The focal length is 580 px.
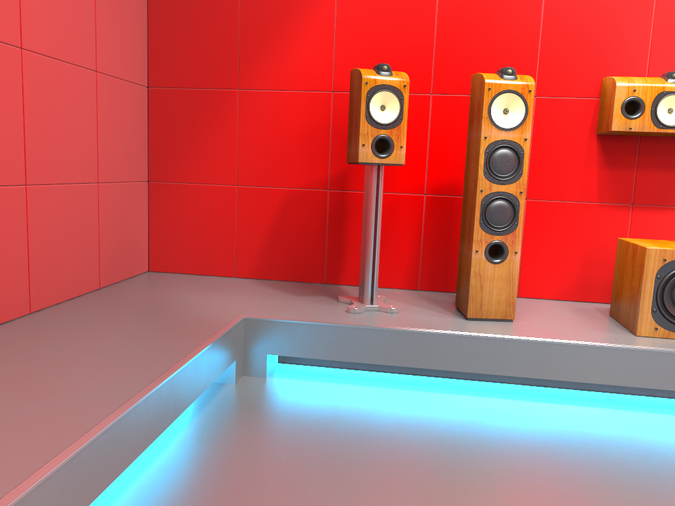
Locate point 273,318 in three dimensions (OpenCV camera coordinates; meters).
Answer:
(-0.26, 0.27, 2.36)

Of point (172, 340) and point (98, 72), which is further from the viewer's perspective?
point (98, 72)

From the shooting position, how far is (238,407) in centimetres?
210

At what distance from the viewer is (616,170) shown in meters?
2.84

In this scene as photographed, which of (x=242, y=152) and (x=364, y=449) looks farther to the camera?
(x=242, y=152)

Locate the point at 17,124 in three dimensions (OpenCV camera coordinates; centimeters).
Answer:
(-118, -47, 215)

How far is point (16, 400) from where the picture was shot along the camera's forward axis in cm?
147

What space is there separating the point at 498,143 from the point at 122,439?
1.75 metres

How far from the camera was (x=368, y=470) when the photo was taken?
5.57ft

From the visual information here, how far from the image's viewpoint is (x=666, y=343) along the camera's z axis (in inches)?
88.6

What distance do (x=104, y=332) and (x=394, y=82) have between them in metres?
1.49

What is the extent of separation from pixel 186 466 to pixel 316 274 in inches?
61.6

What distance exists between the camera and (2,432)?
1.30 metres

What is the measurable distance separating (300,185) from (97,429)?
6.34 ft

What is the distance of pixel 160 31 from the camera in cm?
307

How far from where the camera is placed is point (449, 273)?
302cm

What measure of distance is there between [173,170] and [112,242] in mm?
542

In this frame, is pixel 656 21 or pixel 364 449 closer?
pixel 364 449

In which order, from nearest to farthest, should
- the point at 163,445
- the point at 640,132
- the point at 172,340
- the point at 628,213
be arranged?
the point at 163,445 → the point at 172,340 → the point at 640,132 → the point at 628,213

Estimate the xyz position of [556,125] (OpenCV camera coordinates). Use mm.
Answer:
(1068, -622, 2849)

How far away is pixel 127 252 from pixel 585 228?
7.59 ft

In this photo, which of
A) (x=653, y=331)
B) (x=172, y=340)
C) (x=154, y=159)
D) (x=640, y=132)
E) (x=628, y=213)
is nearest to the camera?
(x=172, y=340)

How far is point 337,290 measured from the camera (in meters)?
2.98
